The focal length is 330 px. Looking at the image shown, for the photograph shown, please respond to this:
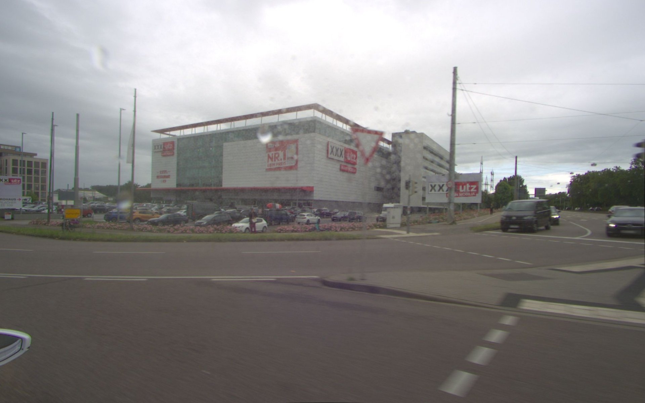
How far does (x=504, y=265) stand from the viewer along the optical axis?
9211mm

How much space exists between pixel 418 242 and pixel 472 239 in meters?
2.90

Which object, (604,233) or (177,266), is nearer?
(177,266)

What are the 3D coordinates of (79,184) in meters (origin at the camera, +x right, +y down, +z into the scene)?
(-21.95, -1.96, 29.69)

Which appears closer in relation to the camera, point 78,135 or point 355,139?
point 355,139

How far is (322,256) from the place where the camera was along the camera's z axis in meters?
11.1

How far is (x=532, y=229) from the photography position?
773 inches

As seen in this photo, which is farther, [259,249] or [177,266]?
[259,249]

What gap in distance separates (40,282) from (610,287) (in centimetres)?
1164

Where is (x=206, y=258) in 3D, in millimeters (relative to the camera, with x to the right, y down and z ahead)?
(-3810, 1599, 10748)

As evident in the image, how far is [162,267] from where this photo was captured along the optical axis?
29.6 feet

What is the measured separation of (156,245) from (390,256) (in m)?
10.7

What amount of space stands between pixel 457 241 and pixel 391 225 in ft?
28.3

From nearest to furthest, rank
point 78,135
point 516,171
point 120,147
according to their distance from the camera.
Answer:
point 78,135 < point 120,147 < point 516,171

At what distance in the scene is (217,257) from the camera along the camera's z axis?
11.1 m

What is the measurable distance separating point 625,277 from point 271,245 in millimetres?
12034

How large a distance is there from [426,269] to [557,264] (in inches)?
162

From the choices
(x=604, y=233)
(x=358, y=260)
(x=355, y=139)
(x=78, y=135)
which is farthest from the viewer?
(x=78, y=135)

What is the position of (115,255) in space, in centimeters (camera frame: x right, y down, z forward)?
(-732, 163, 1164)

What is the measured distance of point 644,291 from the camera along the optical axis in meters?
6.01

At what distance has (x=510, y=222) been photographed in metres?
20.0

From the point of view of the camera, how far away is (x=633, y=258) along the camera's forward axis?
10256 millimetres

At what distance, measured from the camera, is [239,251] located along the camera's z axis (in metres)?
12.8
